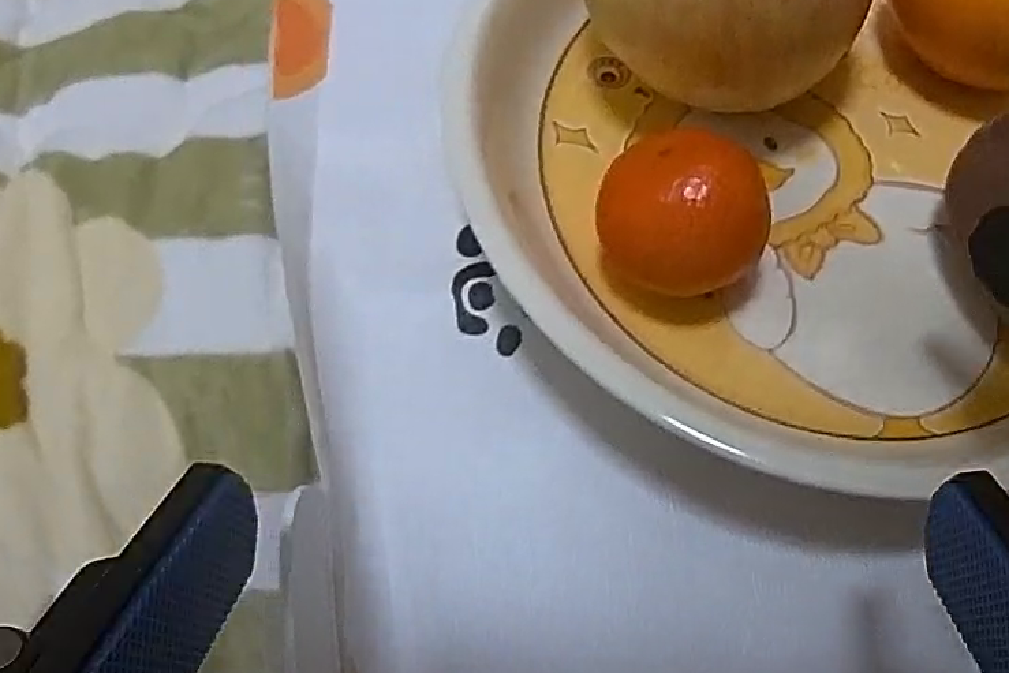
Which side border of the image, left or right, has more space between it and the plate at [860, 367]?
[A] left
[B] right
A
Which side of centre would the small mandarin at [679, 213] appear on in a copy of this photo wrongly mirrored left-to-right twice, left or right?
[A] right
[B] left
A
For a person standing where the camera is and facing the same way, which hand, left or right, is farther from the small mandarin at [679, 213]?
[A] right
[B] left
B
